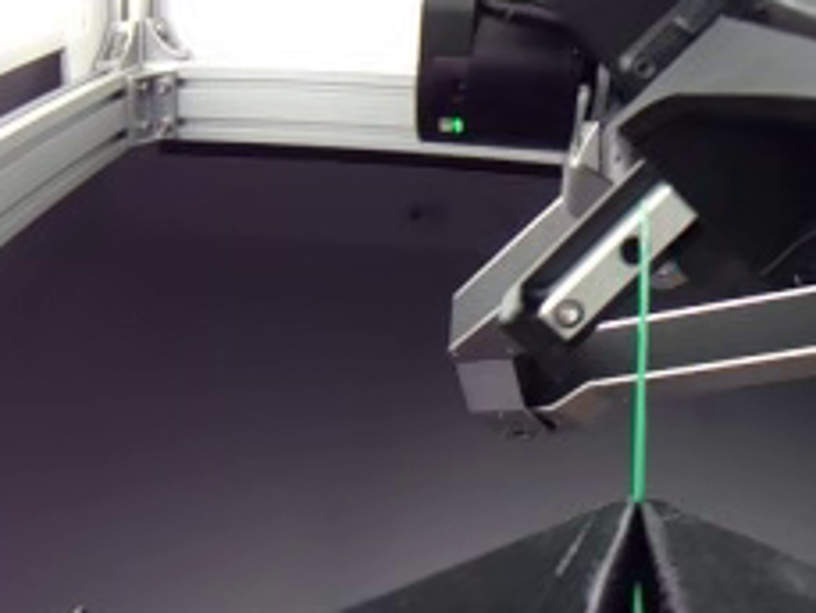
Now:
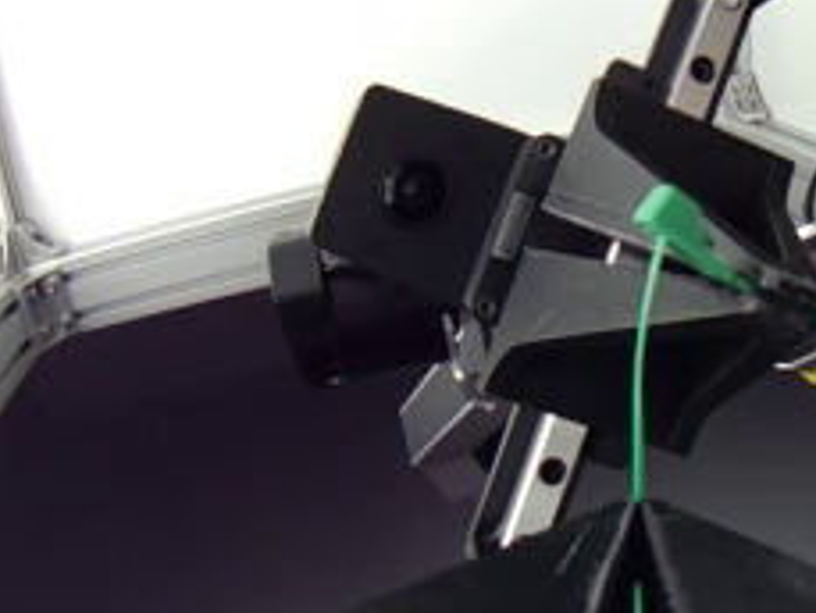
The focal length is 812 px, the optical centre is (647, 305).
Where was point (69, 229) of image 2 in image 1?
[193, 43]
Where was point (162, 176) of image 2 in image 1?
[304, 14]
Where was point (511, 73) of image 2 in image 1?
hidden
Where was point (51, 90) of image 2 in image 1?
out of view
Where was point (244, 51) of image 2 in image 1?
out of view
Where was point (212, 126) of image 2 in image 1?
out of view
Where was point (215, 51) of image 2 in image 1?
out of view
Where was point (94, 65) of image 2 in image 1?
out of view
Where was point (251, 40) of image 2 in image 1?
out of view
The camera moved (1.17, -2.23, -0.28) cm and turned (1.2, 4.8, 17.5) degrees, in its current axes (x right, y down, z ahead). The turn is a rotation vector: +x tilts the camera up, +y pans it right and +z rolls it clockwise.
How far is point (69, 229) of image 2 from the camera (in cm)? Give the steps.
In image 1: (193, 43)
Lens distortion: too large to triangulate
Depth ≈ 65.2 cm
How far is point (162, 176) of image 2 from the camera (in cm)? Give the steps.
In image 1: (304, 14)
Lens distortion: too large to triangulate
Depth ≈ 67.2 cm
